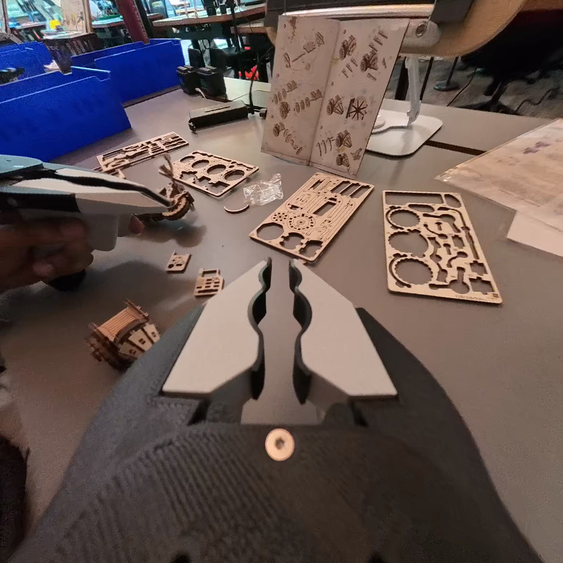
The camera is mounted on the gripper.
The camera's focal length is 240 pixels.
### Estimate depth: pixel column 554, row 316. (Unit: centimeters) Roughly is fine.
19

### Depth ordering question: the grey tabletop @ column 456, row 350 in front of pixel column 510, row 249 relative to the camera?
yes

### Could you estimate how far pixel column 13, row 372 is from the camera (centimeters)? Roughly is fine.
21

